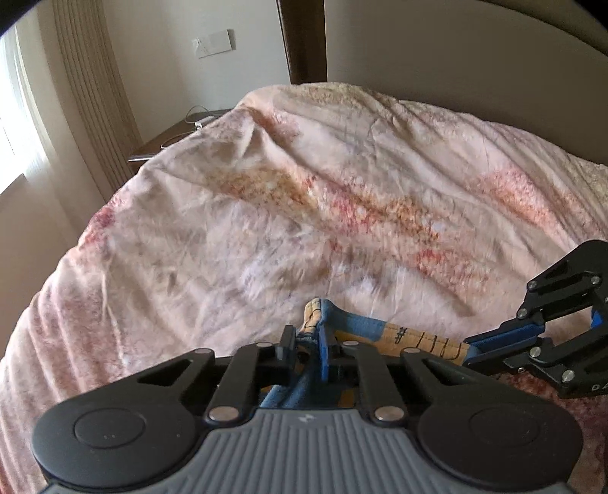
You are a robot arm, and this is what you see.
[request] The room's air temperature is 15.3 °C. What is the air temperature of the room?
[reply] The room's air temperature is 15.3 °C.
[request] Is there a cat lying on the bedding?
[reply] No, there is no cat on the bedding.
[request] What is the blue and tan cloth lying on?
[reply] The blue and tan cloth is lying on the pink patterned bedding.
[request] what is distance of pixel 478,377 to the camera
Roughly is fine.
[reply] Around 7 cm.
[request] Distance from camera to the crumpled pink floral duvet @ 342,198: does it exceed 20 cm? Write 1 for yes and 0 for no.
[reply] 1
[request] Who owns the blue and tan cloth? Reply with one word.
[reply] Unknown
